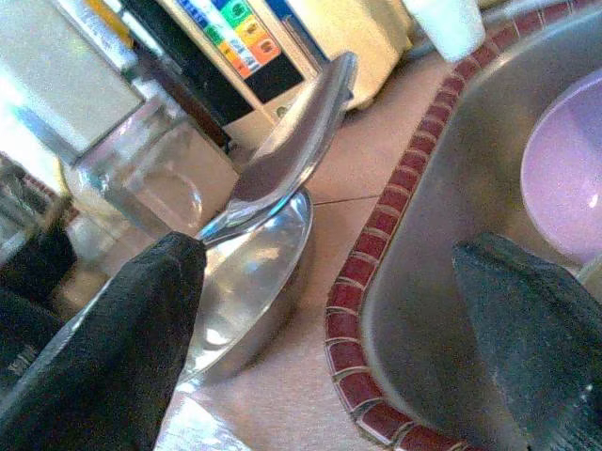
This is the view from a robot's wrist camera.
Query: Where along the depth axis is the spot at (466, 267), counting from the camera?
Result: Its depth is about 92 mm.
Query: Tell me if the spot at (129, 170) is beyond 490 mm from the camera.
Result: No
Query: Of the two, the spot at (158, 181) and the spot at (548, 19), which one is farther back?
Result: The spot at (158, 181) lies farther out.
Query: Along the optical axis, what's the offset from the spot at (314, 278) to the spot at (11, 264)?
Result: Approximately 231 mm.
Query: Distance of the spot at (199, 146) from the lens?
Result: It's about 423 mm away.
